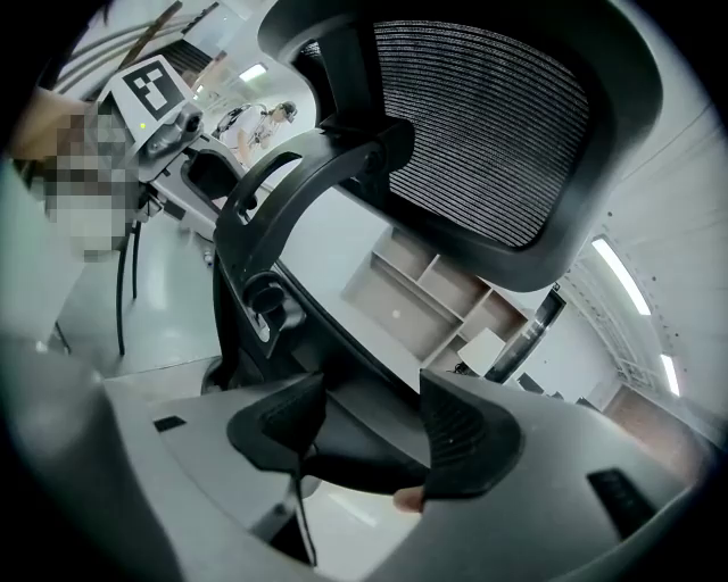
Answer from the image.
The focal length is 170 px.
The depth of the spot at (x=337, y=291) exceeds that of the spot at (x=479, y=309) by 28.4 cm.
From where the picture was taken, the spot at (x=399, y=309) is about 101.2 cm away.
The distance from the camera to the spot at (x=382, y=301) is 105.3 cm.
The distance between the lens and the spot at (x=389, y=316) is 103.9 cm.
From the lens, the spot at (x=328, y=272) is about 110.9 cm away.
